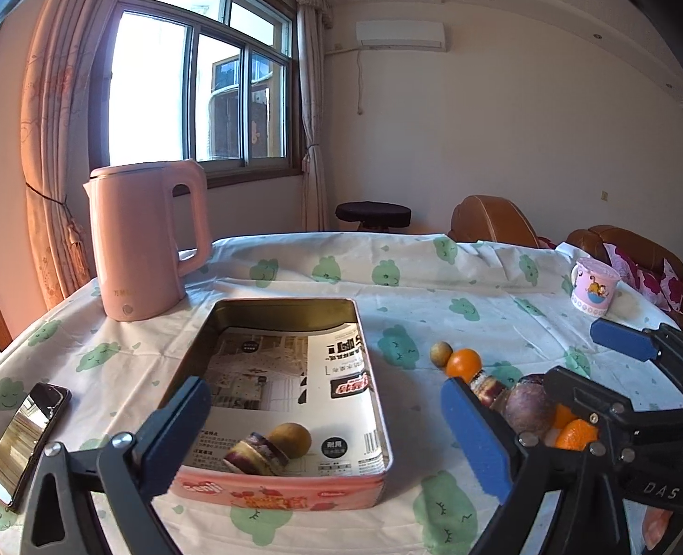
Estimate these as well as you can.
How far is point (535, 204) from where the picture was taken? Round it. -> 2.1 meters
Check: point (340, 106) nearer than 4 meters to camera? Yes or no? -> Yes
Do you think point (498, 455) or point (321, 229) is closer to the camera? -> Point (498, 455)
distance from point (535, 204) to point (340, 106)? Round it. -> 2.0 meters
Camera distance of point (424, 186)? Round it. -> 2.4 meters
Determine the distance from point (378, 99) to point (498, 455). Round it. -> 2.7 meters
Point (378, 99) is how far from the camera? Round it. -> 2.2 meters
